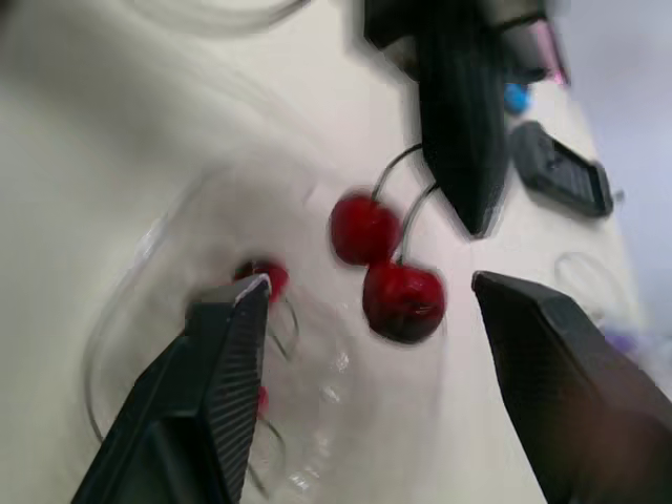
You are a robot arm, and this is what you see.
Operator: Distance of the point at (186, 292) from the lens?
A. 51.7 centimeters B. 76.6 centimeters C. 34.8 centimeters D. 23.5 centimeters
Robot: D. 23.5 centimeters
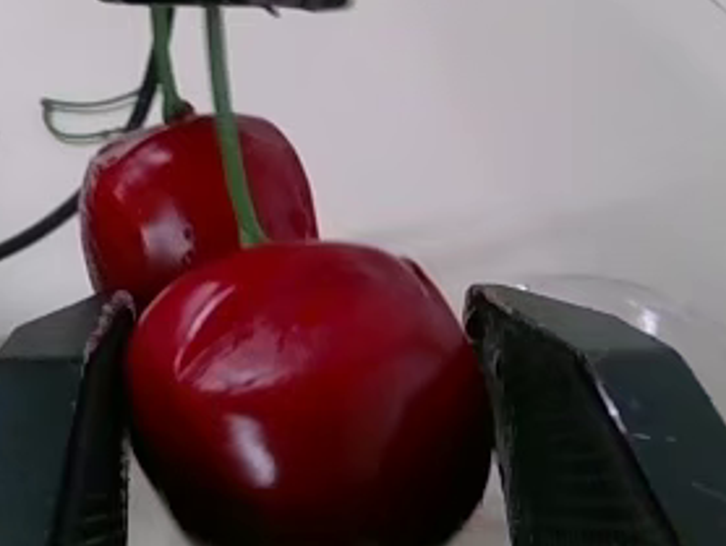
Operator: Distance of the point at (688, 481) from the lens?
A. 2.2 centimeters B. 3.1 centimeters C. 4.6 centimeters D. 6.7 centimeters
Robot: D. 6.7 centimeters
